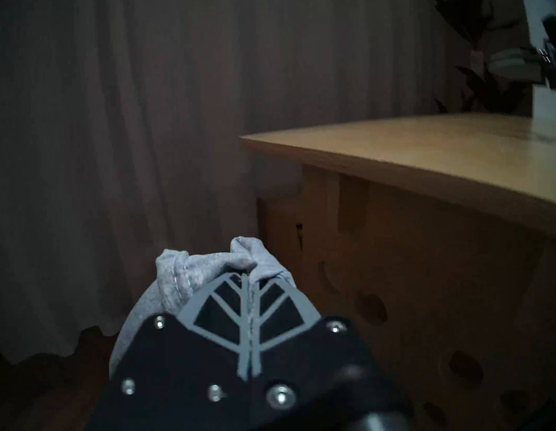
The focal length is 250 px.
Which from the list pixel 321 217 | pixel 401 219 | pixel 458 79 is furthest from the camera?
pixel 458 79

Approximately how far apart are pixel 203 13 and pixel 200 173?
0.572 m

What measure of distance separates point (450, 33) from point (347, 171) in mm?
1891

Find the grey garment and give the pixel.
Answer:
[172,275]

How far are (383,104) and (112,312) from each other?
1.577 m

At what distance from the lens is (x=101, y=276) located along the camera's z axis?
2.818 ft

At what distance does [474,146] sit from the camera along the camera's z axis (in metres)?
0.235

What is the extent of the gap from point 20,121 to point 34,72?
0.155m

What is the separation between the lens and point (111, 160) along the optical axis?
0.744m

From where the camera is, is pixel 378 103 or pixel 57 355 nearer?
pixel 57 355

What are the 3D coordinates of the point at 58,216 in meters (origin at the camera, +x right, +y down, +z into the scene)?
(-0.722, 0.010, 0.714)

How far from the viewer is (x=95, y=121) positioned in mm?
682

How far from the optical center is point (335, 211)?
29.7 centimetres

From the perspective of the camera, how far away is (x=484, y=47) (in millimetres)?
1102

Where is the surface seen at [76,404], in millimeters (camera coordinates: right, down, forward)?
(-635, 624, 629)

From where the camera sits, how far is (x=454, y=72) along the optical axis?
1.421 m

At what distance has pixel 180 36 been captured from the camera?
746 mm

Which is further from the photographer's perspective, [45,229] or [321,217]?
[45,229]
